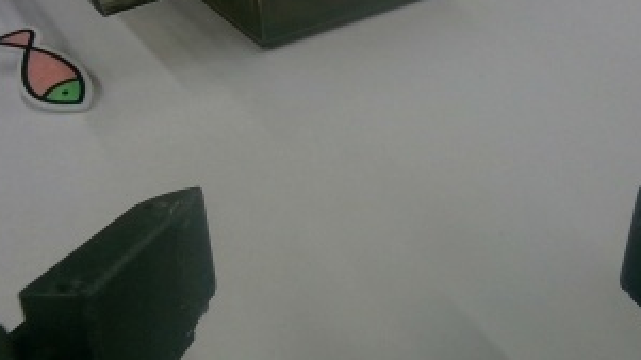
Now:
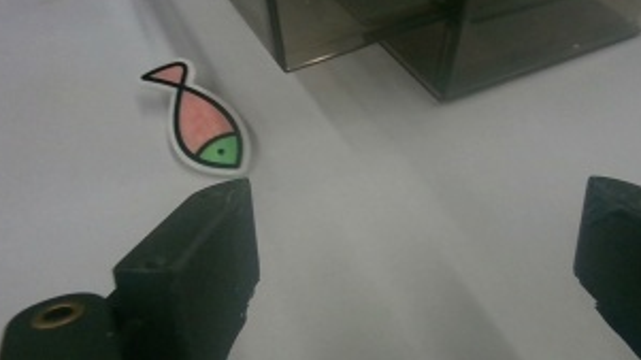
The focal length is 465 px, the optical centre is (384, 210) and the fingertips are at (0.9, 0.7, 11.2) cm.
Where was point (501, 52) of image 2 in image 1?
[309, 3]
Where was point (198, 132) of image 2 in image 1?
[44, 79]
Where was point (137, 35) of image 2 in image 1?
out of view
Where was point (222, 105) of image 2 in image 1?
[66, 59]
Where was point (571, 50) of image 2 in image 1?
[380, 3]
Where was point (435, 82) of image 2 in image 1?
[255, 30]
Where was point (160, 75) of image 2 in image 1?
[9, 40]
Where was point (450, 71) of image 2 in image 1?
[263, 18]
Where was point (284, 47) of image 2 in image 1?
out of view
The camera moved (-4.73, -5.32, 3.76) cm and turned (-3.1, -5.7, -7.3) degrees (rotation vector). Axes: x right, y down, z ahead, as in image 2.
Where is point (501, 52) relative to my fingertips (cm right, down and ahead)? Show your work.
Match in image 1: (309, 3)
Lens distortion: small
Corrected for the turn = (309, 3) rotated by (3.1, 5.7, 7.3) degrees = (383, -31)
Shift in x = 383 - 501 = -118 px
Pixels from centre = 383 - 384 = -1 px
Depth = (focal length · move right - pixels from centre · move ahead) / shift = (465 · (-4.73) - (-1) · 3.76) / (-118) = (-2199.45 - (-3.76)) / (-118) = -2195.69 / (-118) = 18.6 cm
Right of the camera = (x - centre x) · depth / focal length = (501 - 384) · 18.6 / 465 = 4.7 cm
Down from the camera = (y - centre y) · depth / focal length = (52 - 210) · 18.6 / 465 = -6.3 cm
Offset = (right, down, depth) - fingertips = (4.7, -6.3, 18.6) - (0.9, 0.7, 11.2) = (3.8, -7.0, 7.4) cm
Would the fingertips close on that exact spot? no
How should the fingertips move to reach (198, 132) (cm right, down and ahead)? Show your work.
Match in image 1: (44, 79)
Lens distortion: small
Corrected for the turn = (44, 79) rotated by (3.1, 5.7, 7.3) degrees = (124, 23)
Shift in y = 23 - 132 = -109 px
Pixels from centre = 23 - 210 = -187 px
Depth = (focal length · move down - pixels from centre · move ahead) / shift = (465 · (-5.32) - (-187) · 3.76) / (-109) = (-2473.8 - (-703.12)) / (-109) = -1770.68 / (-109) = 16.2 cm
Right of the camera = (x - centre x) · depth / focal length = (198 - 384) · 16.2 / 465 = -6.5 cm
Down from the camera = (y - centre y) · depth / focal length = (132 - 210) · 16.2 / 465 = -2.7 cm
Offset = (right, down, depth) - fingertips = (-6.5, -2.7, 16.2) - (0.9, 0.7, 11.2) = (-7.4, -3.4, 5.0) cm
Would the fingertips close on that exact spot? no
